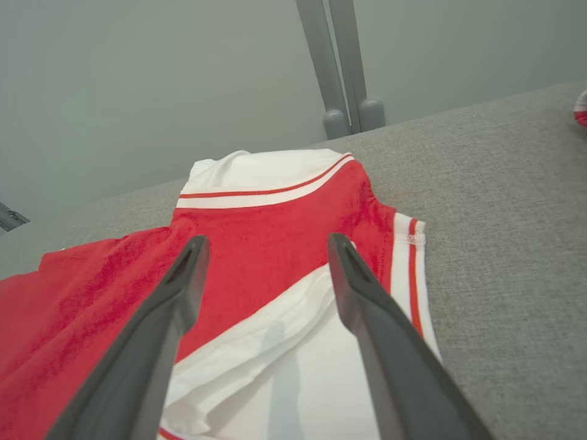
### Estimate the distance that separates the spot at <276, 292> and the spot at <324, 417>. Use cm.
Looks like 7.2 cm.

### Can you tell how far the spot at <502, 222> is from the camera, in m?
Close to 0.181 m.

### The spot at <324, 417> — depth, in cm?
It's roughly 13.6 cm from the lens.

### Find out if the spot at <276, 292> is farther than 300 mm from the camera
No

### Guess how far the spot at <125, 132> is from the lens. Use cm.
Close to 59.4 cm.

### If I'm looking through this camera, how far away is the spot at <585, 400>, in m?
That's 0.122 m.

